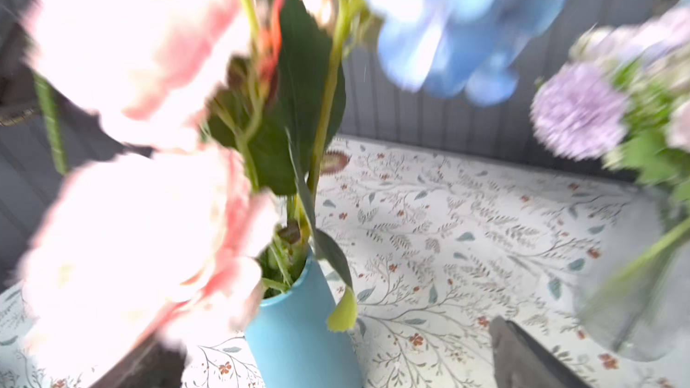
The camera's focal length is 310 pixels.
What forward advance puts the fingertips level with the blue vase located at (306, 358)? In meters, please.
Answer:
About 0.101 m.
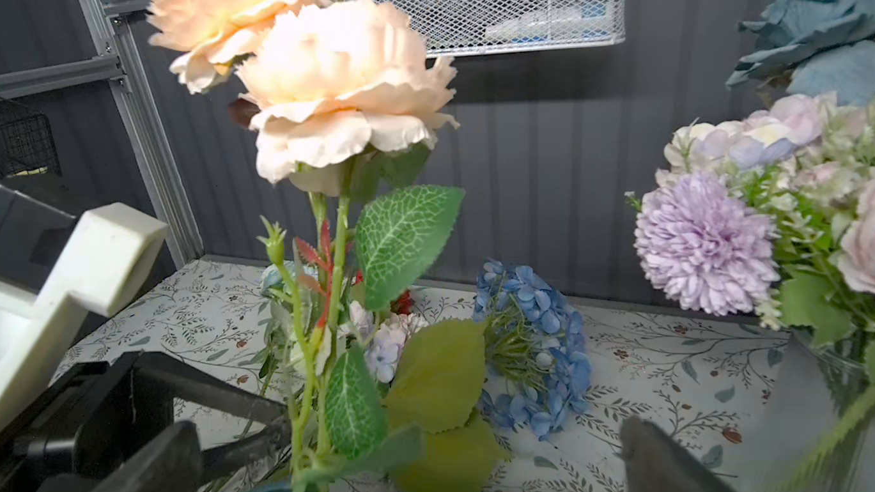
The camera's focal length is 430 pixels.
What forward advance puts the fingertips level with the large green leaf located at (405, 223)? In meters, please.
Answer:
About 0.092 m.
